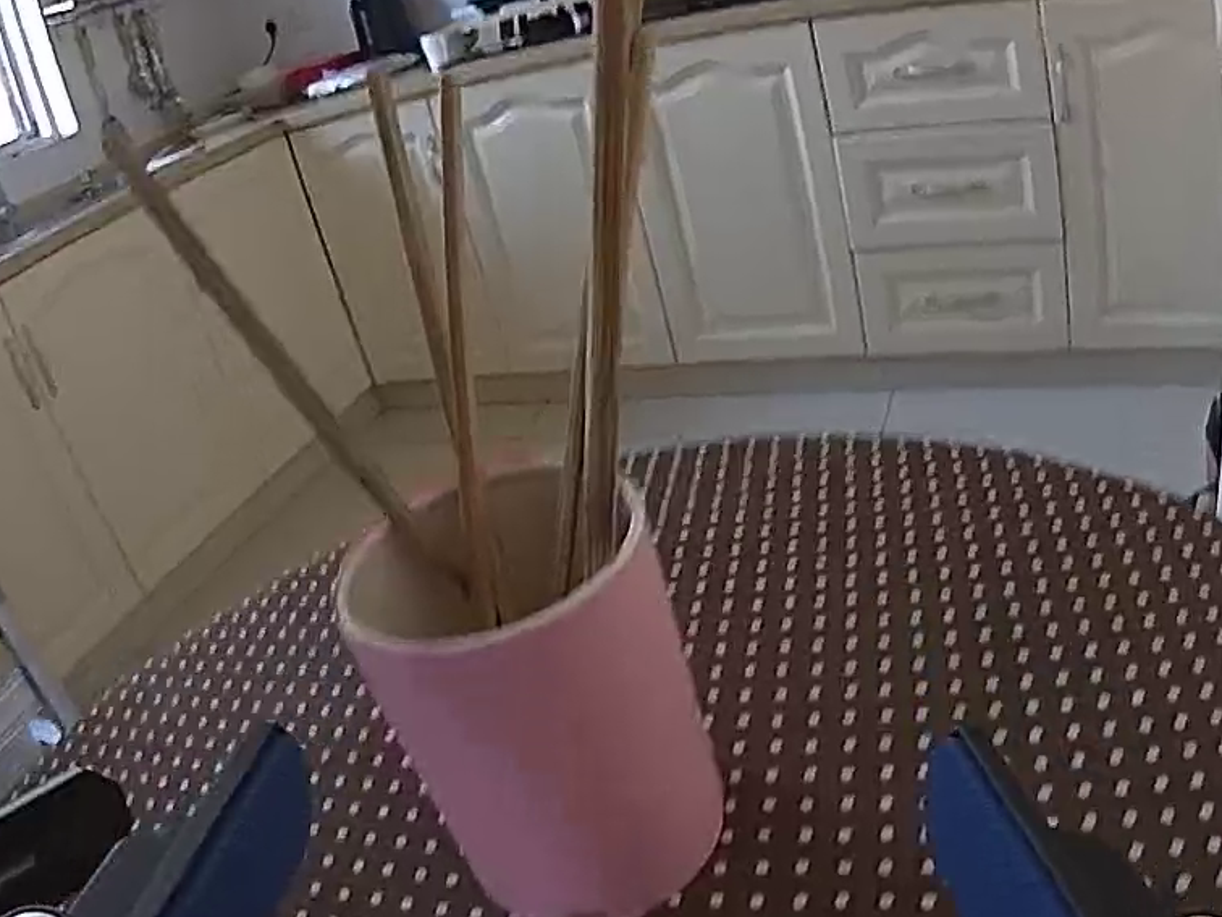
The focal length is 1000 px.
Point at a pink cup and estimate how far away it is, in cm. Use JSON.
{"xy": [552, 736], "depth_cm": 22.2}
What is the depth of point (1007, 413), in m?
1.70
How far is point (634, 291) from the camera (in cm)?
197.7
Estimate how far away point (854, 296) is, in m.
1.81
